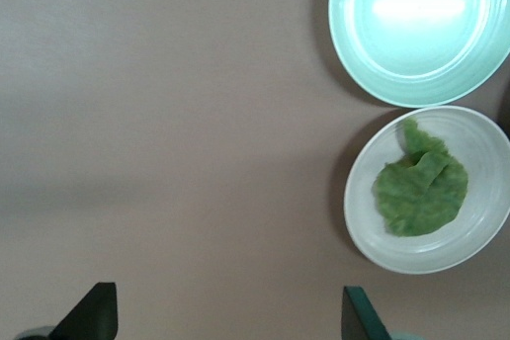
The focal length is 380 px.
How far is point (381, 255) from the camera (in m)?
0.450
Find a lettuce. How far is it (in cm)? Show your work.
Pixel: (418, 194)
Opposite edges: (396, 236), (443, 144)
Apparent size = sqrt((443 - 396)^2 + (236 - 144)^2) = 103 px
Real size: about 11.7 cm
Distance = focal length * real size / apparent size = 380 * 11.7 / 103 = 43.2 cm
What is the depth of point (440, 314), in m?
0.499
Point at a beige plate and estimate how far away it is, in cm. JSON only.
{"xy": [493, 214], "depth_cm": 44.7}
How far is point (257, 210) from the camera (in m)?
0.439
